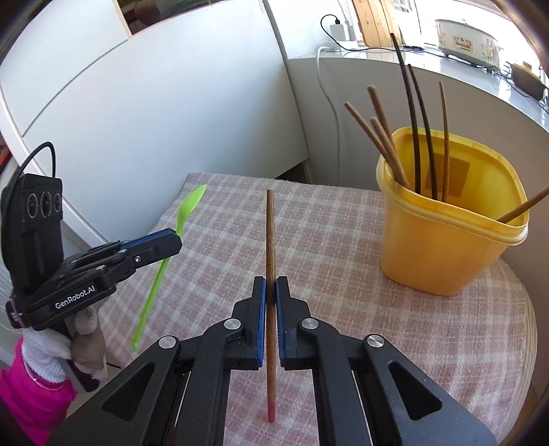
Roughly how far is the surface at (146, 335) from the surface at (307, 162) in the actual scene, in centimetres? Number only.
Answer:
61.3
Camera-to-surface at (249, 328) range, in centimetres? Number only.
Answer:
7.9
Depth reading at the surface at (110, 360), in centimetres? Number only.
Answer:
22.7
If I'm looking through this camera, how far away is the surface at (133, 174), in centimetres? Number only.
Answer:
38.2
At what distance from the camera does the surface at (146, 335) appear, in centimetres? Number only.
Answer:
24.4
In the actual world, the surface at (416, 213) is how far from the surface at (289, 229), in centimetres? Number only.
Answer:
19.7
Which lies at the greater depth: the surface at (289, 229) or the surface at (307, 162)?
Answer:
surface at (307, 162)
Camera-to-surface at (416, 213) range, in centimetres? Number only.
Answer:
11.0
